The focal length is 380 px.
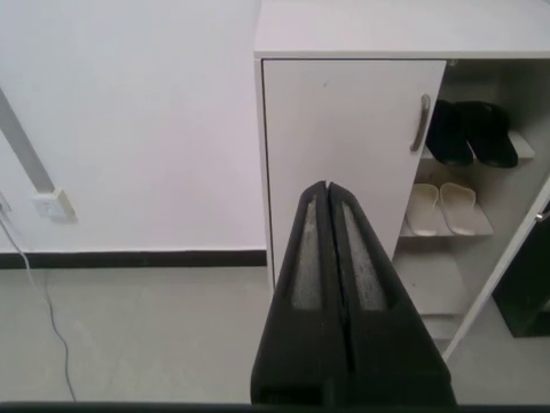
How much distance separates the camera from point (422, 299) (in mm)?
984

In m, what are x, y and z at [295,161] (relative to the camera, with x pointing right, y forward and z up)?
(0.033, 0.605, 0.073)

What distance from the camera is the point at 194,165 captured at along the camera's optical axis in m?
0.998

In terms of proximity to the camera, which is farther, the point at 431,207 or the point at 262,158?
the point at 431,207

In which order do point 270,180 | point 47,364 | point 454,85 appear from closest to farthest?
point 270,180, point 454,85, point 47,364

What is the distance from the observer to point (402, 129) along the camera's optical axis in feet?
1.882

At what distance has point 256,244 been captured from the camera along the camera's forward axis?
1.216 meters

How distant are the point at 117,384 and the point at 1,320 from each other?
1.479 feet

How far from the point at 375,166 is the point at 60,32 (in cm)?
67.8

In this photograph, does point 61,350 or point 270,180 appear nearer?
point 270,180

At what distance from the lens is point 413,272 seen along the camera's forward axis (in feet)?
3.444

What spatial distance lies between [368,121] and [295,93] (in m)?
0.122

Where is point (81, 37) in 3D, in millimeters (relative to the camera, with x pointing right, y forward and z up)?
(-387, 783, 341)

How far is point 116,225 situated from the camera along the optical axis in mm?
1157

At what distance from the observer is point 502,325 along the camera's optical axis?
1.085 m

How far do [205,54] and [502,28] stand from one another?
0.551m

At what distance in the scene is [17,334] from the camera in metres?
1.128

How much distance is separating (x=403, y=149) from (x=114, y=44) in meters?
0.617

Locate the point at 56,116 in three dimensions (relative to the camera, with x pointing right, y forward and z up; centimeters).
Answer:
(-50.7, 90.8, 21.0)

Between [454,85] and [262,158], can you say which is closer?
[262,158]

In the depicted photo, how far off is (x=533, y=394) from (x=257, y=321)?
2.554 ft

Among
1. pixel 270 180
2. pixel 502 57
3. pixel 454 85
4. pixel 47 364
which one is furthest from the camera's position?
pixel 47 364

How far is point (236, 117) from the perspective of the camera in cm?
89.8
